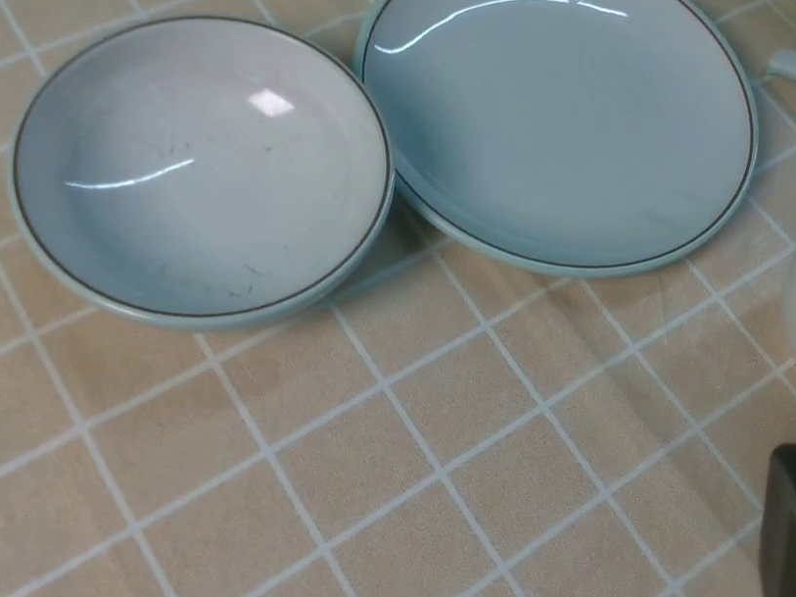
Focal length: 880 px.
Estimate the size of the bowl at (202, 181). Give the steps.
Physical span ≈ 12.6 cm
Edge pixels: (11, 190), (391, 156)
Span in the image = √((391 − 11)² + (190 − 156)²) = 382 px
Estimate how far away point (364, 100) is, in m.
0.337
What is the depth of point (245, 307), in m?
0.322
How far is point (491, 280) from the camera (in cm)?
36.0
